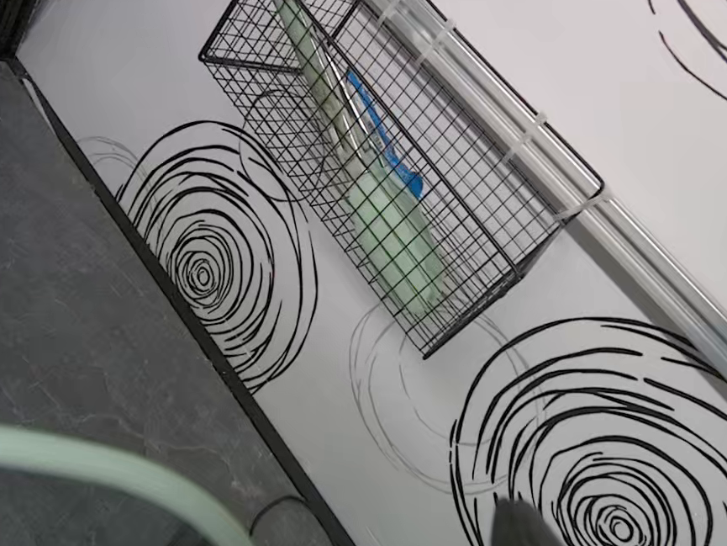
the spot at column 718, row 408 range from camera = 467 mm
viewer distance to the spot at column 695, row 396 = 474 mm
how much farther the spot at column 180, row 330 is than the spot at column 517, row 92 = 201 mm
distance camera to the spot at column 48, row 198 = 640 mm
